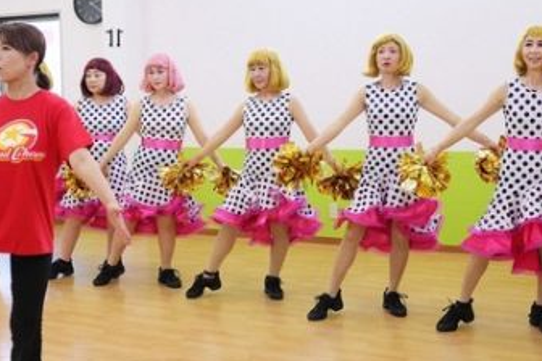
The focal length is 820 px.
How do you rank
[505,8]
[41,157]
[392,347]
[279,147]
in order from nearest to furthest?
[41,157], [392,347], [279,147], [505,8]

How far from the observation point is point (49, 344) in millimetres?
4447

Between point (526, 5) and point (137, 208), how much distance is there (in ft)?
12.0

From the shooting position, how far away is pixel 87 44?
9.01 meters

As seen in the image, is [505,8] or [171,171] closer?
[171,171]

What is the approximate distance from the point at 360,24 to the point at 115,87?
8.34 feet

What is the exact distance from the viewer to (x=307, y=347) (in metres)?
4.41

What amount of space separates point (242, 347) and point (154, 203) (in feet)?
5.50

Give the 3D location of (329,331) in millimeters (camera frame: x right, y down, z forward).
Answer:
(334, 861, 4720)

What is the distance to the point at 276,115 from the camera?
5.35 meters

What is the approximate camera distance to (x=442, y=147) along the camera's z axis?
4.67 meters

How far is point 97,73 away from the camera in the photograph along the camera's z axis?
606cm

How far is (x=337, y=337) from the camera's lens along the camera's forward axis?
4.59m

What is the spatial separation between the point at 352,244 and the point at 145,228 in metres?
1.69

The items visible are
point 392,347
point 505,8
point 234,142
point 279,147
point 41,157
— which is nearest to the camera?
point 41,157

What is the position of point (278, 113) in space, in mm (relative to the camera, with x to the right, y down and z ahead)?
(45, -441, 5349)

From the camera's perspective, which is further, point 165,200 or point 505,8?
point 505,8

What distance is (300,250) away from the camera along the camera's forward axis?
745 cm

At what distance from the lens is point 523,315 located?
5.06 m

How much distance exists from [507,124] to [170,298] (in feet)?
8.09

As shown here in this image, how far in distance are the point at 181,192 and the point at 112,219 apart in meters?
2.72

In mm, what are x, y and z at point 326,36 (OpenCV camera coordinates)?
(521, -1364, 7683)

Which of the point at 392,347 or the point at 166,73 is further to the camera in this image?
the point at 166,73
